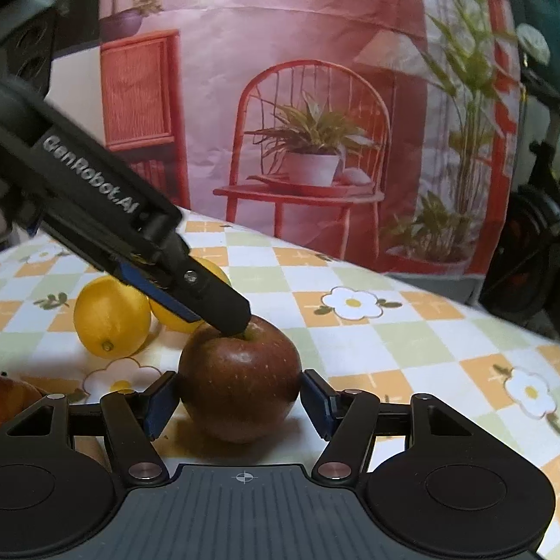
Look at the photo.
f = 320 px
Q1. What's the actual width across the dark red apple located at (x=239, y=386)? [cm] Spell it out.
A1. Five centimetres

Q2. How far from the camera would you say the dark red apple located at (x=239, y=386) is? [cm] Spell it out.
A2. Twelve centimetres

